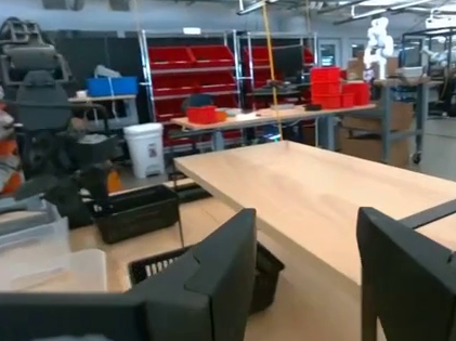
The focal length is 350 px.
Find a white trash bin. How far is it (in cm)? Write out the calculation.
Pixel: (144, 133)
Edges: (142, 125), (150, 174)
Size in the image = √((150 − 142)² + (174 − 125)²) = 50 px
Physical size ≈ 52.6 cm
Distance from the camera = focal length × physical size ÷ size in the image = 350 × 52.6 ÷ 50 = 368.2 cm
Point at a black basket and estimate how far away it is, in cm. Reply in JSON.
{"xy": [266, 282], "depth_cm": 38.5}
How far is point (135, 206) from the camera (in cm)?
69.0
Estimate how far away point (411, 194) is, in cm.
30.9
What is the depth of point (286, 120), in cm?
273.8
